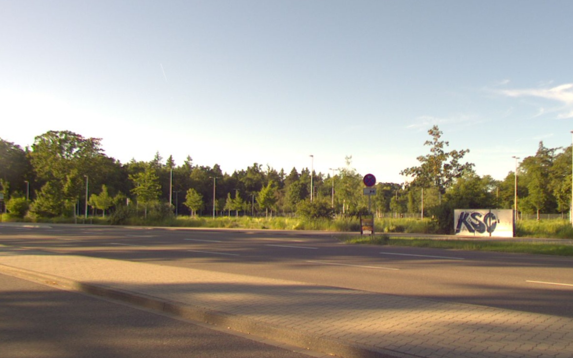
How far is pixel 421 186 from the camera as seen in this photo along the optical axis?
94.1 ft

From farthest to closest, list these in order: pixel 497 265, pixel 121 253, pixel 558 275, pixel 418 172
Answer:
pixel 418 172 → pixel 121 253 → pixel 497 265 → pixel 558 275

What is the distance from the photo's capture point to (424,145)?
94.7 feet

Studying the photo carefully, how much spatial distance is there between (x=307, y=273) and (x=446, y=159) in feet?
66.7

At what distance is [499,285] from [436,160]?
1993 centimetres

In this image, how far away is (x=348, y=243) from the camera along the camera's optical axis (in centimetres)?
2118

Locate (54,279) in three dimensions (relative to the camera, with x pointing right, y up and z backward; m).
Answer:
(-4.55, -1.95, -9.82)

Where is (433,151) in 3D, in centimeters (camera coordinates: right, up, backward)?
(896, 164, -2858)

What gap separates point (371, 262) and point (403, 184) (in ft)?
55.1

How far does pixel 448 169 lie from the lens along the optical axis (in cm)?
2712

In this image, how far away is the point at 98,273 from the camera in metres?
10.4

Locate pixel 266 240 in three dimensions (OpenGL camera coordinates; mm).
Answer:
(-998, -3058, -24652)

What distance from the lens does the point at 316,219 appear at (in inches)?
1337

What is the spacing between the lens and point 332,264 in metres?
12.5

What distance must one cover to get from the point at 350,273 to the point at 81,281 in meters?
5.43

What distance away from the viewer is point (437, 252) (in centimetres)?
1668

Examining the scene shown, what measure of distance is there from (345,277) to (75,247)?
1468 cm

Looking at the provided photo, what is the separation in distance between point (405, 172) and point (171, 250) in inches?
620

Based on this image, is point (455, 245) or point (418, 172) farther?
point (418, 172)

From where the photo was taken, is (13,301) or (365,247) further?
(365,247)

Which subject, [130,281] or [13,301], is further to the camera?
[130,281]

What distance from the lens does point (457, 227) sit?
25.5m

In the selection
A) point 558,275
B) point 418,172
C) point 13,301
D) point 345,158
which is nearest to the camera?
point 13,301
